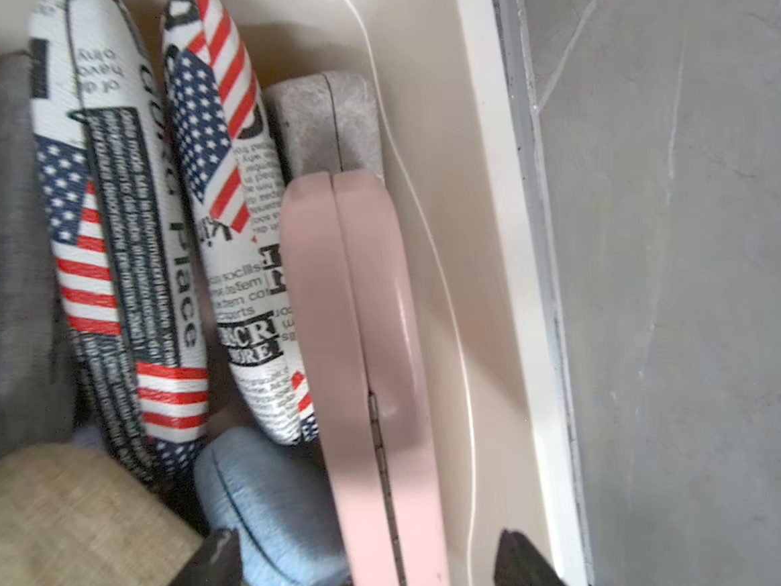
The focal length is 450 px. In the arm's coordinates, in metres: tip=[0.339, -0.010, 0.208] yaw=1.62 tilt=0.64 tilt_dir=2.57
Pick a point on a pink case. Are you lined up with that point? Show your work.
Pink case: at (376, 413)
Spot straight below the gripper: (337, 501)
Offset right in the picture ~ 0.008 m
Offset up in the picture ~ 0.023 m
Picture right, in the arm's axes = (cos(yaw), sin(yaw)) = (cos(1.62), sin(1.62)) = (-0.049, 0.999)
Picture up, in the arm's axes = (-sin(yaw), cos(yaw)) = (-0.999, -0.049)
Move = offset right * picture right + offset up * picture up = 0.008 * (-0.049, 0.999) + 0.023 * (-0.999, -0.049) = (-0.023, 0.007) m
New position = tip + move = (0.339, -0.010) + (-0.023, 0.007) = (0.316, -0.003) m
Distance to move = sqrt((-0.023)**2 + 0.007**2) = 0.024 m
Lined up (within 0.02 m)? 0.024 >= 0.02, so no
